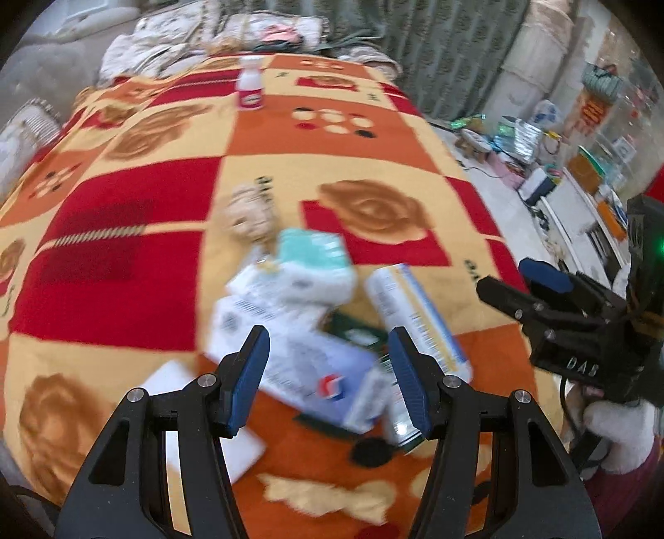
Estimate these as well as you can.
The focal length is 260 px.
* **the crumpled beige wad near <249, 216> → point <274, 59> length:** 80.4cm
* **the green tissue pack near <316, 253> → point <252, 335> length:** 9.7cm
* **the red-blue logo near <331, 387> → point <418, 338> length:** 7.9cm
